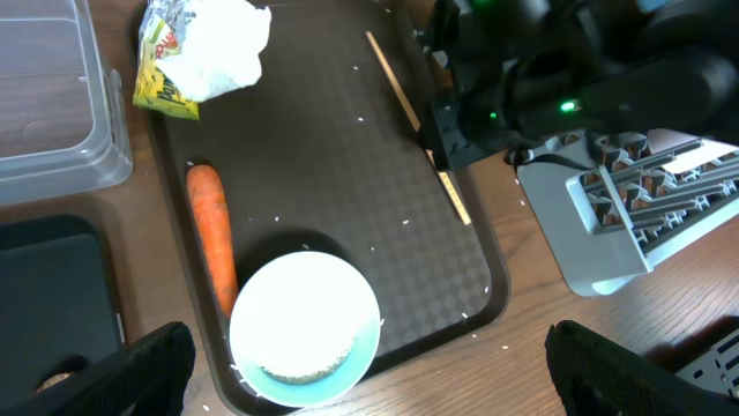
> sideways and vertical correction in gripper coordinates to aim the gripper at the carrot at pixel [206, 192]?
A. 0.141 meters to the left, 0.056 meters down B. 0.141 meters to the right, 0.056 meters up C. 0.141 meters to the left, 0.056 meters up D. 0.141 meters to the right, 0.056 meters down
A.
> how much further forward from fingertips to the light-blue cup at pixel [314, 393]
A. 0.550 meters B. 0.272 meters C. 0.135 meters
C.
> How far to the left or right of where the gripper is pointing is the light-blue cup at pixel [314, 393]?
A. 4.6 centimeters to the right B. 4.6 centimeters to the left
B.
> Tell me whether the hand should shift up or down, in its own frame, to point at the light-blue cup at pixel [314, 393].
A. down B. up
A.
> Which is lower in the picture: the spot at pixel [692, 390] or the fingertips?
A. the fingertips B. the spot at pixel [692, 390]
B.
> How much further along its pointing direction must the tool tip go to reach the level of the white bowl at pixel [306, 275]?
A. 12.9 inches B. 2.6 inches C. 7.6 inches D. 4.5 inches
C.
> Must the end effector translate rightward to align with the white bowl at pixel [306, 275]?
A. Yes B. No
B.
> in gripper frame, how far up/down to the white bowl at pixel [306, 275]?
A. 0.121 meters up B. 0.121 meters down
B.
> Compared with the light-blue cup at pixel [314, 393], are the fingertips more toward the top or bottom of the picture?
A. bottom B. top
B.
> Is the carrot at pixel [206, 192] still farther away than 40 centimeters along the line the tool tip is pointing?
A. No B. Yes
A.
